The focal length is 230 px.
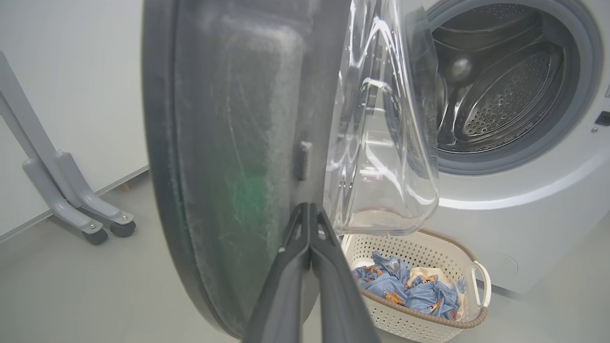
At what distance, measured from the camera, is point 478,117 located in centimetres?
45.2

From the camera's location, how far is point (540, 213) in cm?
45.1

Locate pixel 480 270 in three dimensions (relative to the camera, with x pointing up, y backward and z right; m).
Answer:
(-0.185, -0.482, 0.365)

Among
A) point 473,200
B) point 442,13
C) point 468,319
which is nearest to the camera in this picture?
point 442,13

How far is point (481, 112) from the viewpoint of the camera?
446 millimetres

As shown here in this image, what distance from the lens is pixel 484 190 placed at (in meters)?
0.491

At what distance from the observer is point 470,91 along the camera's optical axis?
0.435 meters

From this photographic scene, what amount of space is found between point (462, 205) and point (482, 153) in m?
0.119

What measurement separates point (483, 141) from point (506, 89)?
0.102 m

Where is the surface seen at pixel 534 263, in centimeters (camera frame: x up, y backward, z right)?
(-18.0, -50.2, 50.8)

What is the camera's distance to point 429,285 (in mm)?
515

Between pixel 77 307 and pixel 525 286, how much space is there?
105.2cm

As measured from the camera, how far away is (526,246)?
0.490 metres

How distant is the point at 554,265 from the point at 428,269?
0.841ft

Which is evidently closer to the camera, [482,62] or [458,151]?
[482,62]

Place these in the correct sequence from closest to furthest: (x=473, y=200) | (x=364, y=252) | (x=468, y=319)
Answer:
(x=468, y=319)
(x=473, y=200)
(x=364, y=252)

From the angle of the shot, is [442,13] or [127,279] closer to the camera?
[442,13]

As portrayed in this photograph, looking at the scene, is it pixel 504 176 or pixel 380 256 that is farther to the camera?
pixel 380 256

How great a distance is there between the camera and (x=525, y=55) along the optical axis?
36.0 centimetres

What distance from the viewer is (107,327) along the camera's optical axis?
1.567 ft

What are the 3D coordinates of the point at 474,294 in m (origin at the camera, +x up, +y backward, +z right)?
(-0.226, -0.465, 0.341)

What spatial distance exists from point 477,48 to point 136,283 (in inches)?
34.27

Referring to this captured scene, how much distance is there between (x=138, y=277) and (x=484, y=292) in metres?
0.781
